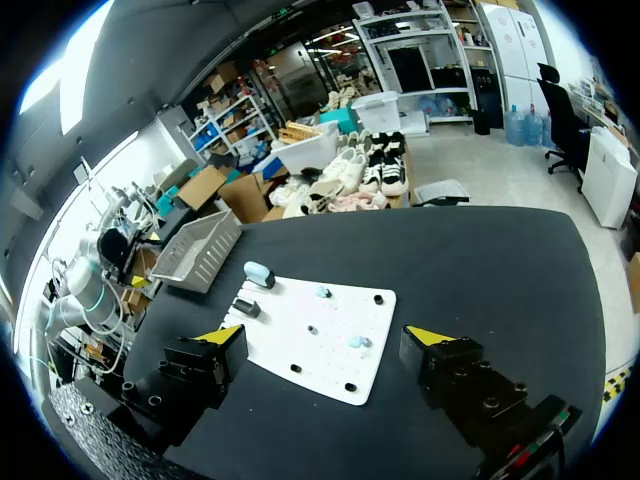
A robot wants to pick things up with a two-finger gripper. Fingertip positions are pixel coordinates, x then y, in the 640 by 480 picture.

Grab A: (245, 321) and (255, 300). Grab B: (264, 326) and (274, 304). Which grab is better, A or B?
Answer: A

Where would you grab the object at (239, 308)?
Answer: [[241, 325], [257, 296]]

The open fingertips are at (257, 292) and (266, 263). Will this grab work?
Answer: Yes

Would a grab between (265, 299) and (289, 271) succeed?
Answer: No

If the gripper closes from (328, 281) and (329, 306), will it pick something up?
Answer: Yes

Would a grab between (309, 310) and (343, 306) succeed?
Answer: No

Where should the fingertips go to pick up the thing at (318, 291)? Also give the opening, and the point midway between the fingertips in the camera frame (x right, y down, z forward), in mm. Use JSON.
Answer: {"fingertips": [[307, 303], [343, 284]], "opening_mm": 61, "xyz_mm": [1, 66, 313]}

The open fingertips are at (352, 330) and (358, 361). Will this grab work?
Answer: Yes

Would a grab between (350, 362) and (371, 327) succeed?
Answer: Yes

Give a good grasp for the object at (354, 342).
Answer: [[360, 331], [363, 357]]

